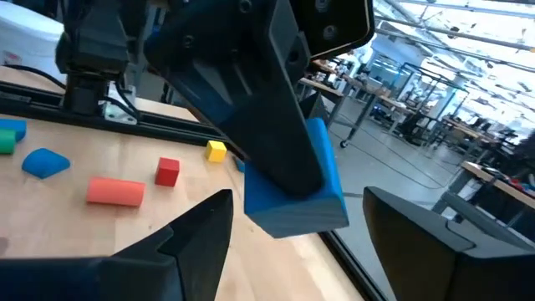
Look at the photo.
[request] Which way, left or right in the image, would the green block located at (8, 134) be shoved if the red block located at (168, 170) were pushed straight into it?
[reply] left
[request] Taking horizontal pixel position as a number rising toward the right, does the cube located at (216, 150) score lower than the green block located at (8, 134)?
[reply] no
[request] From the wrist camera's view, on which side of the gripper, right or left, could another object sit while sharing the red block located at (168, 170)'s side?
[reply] left
